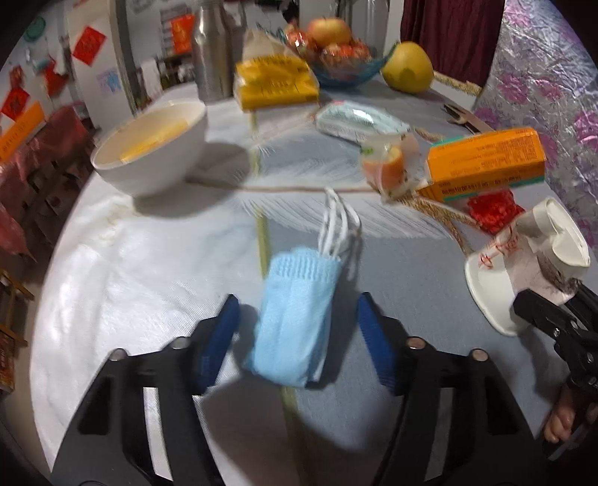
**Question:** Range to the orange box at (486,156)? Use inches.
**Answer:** Around 4.6 in.

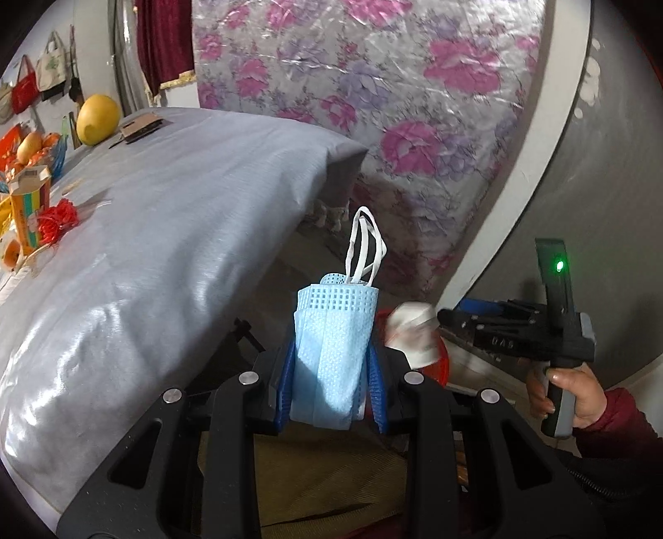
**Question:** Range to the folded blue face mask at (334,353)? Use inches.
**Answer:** Around 3.6 in.

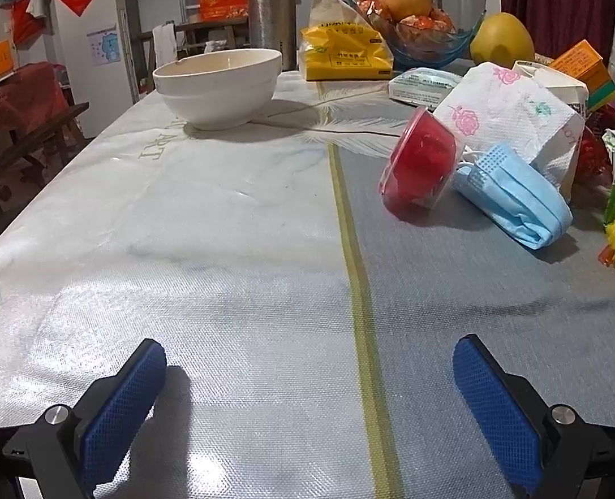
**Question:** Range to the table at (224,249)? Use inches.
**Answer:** Around 6.1 in.

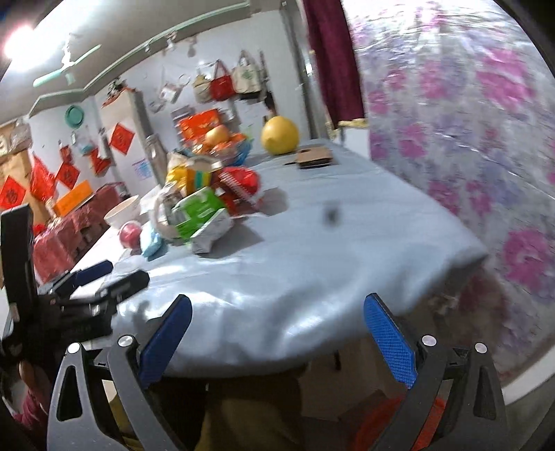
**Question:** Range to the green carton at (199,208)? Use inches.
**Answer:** Around 11.7 in.

